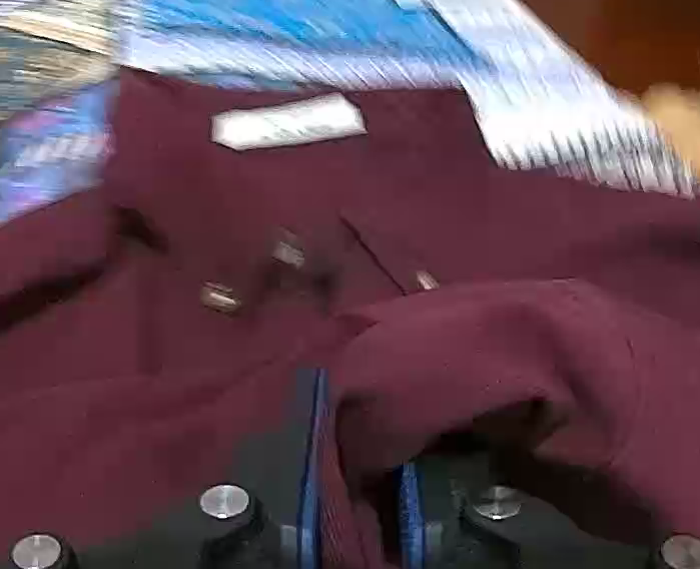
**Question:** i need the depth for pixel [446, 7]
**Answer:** 0.484 m.

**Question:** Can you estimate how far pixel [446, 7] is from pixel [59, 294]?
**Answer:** 0.408 m.

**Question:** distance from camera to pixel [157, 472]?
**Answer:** 0.186 m.

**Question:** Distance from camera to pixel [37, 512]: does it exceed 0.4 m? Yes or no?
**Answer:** No.

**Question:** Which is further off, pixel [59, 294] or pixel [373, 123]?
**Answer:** Pixel [373, 123].

